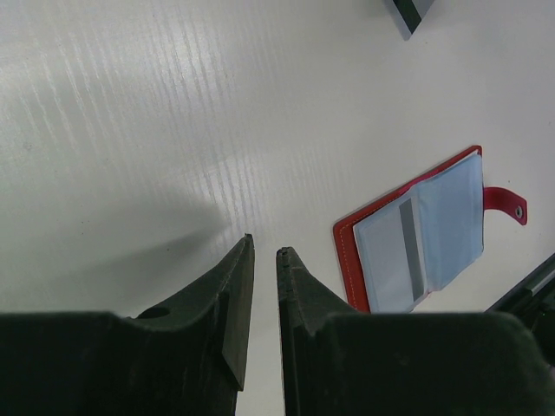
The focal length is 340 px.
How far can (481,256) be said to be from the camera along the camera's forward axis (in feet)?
1.050

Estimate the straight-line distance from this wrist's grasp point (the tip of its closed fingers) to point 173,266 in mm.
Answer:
48

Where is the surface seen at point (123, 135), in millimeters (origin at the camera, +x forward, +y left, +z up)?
(141, 65, 32)

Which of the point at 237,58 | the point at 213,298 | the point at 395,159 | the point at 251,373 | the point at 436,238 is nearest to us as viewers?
the point at 213,298

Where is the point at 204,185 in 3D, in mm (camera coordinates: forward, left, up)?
(163, 36, 13)

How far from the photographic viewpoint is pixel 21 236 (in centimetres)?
12.9

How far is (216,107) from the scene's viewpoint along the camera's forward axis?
0.159m

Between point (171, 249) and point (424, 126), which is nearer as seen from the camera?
point (171, 249)

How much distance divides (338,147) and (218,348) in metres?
0.152

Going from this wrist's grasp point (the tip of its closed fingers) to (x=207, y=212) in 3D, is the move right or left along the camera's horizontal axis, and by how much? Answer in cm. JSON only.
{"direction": "left", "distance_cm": 2.9}

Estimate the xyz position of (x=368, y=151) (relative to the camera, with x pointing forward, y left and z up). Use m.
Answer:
(0.214, -0.056, 0.039)

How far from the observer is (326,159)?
0.199 m

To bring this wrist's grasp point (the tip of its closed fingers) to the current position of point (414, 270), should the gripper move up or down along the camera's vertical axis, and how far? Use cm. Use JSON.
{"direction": "down", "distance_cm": 2.5}

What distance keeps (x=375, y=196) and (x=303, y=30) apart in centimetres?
11.1

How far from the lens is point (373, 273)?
22.8 centimetres

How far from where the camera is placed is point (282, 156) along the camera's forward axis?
0.183 metres

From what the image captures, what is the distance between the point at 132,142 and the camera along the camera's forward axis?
143 mm

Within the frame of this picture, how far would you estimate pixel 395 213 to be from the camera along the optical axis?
0.228 meters

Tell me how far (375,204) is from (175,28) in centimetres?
15.3

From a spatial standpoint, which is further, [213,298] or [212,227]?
[212,227]

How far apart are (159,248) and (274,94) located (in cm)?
9.5

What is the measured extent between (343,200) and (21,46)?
6.66 inches

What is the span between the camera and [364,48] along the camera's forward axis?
0.196 metres

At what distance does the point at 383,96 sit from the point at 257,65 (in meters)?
0.089

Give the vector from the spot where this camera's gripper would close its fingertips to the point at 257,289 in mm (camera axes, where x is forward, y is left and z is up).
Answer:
(44, 6, -25)

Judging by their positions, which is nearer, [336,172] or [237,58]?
[237,58]

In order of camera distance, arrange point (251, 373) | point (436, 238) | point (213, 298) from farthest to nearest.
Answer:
point (436, 238) > point (251, 373) > point (213, 298)
